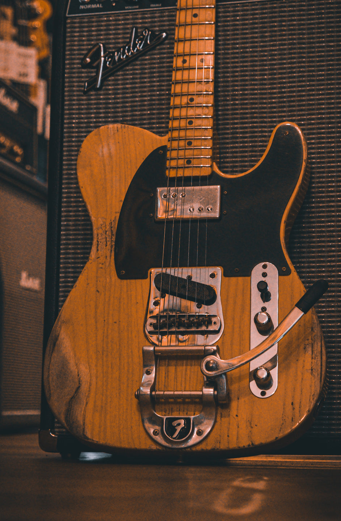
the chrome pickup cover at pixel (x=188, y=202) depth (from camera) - 112 centimetres.
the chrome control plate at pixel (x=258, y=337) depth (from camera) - 105 centimetres.
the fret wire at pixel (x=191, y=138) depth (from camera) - 116 centimetres.
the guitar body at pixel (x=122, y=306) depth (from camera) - 110 centimetres.
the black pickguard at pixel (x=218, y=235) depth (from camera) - 110 centimetres.
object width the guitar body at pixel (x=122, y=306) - 29 centimetres.
